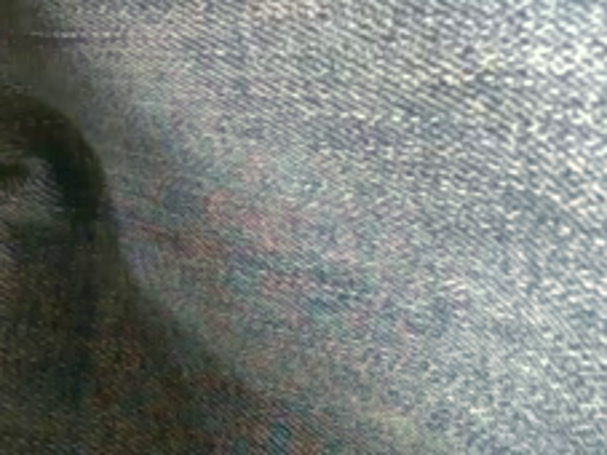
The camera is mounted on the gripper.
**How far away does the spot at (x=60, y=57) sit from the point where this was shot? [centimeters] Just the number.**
10.1

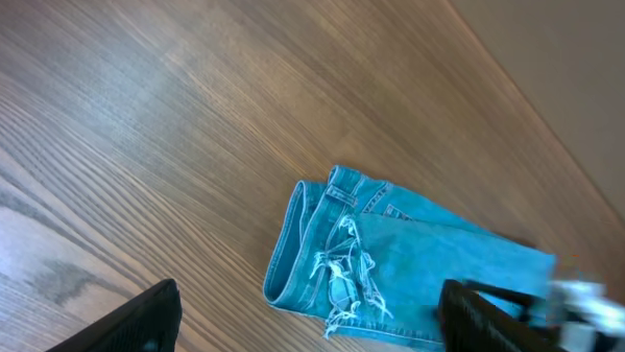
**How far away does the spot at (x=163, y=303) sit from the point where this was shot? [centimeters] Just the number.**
8.4

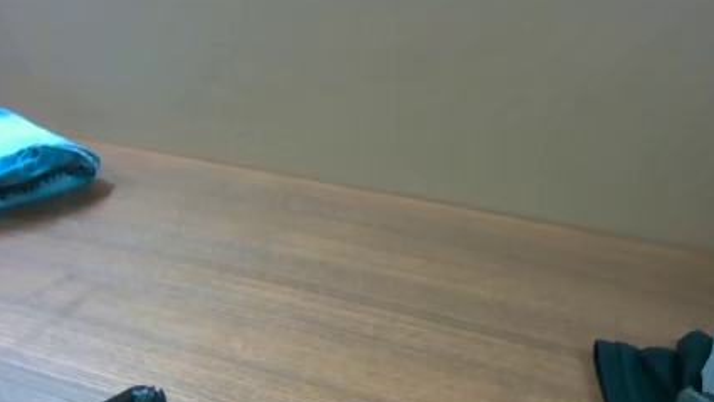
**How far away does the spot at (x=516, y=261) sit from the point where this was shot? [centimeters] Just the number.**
52.0

